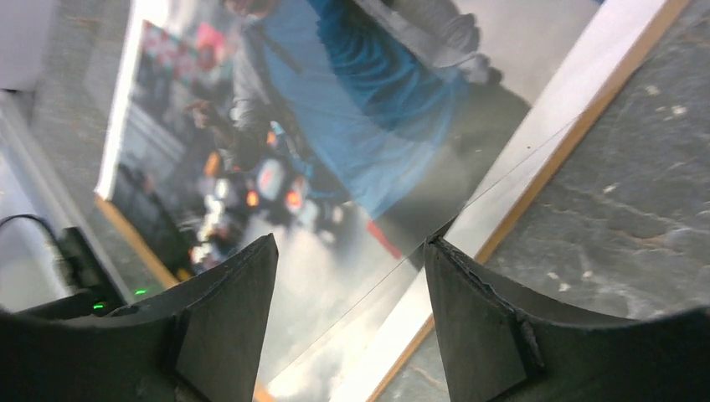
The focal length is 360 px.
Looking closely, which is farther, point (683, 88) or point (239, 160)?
point (239, 160)

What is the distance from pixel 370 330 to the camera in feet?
0.655

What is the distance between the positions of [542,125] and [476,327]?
0.094m

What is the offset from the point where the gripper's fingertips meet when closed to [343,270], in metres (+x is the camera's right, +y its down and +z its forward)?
(-0.004, 0.022, 0.054)

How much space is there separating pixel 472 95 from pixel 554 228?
2.56 inches

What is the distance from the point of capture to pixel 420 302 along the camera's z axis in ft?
0.594

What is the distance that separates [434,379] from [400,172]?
10.8 cm

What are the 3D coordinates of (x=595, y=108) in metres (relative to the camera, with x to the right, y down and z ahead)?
(0.090, -0.035, 0.133)

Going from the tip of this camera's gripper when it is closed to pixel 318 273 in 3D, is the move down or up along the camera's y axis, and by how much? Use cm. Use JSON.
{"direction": "down", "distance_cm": 2.5}

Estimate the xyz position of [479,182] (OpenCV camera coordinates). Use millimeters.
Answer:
(55, -9, 158)

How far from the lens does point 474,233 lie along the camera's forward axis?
0.531ft

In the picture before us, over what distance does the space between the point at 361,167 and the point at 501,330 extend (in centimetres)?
12.7

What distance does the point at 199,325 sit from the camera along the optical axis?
0.244ft

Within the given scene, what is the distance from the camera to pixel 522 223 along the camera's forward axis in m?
0.153

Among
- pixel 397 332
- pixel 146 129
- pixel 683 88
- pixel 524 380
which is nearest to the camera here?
pixel 524 380

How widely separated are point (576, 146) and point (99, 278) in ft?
1.350

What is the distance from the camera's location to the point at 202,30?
236 mm

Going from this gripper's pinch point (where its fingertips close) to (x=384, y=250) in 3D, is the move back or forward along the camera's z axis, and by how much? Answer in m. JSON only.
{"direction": "forward", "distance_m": 0.038}

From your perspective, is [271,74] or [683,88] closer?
[683,88]

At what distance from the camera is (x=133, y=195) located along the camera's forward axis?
1.022 feet

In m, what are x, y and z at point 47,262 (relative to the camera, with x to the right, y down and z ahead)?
(-0.372, 0.073, 0.436)

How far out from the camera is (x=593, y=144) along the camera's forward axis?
13.6cm

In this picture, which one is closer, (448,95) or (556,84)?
(556,84)

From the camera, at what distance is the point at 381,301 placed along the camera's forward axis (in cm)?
19.3

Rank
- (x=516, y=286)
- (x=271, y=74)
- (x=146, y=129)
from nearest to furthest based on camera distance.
1. (x=516, y=286)
2. (x=271, y=74)
3. (x=146, y=129)

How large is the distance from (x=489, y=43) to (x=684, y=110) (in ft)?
0.233

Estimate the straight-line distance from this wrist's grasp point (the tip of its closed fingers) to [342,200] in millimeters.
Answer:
52
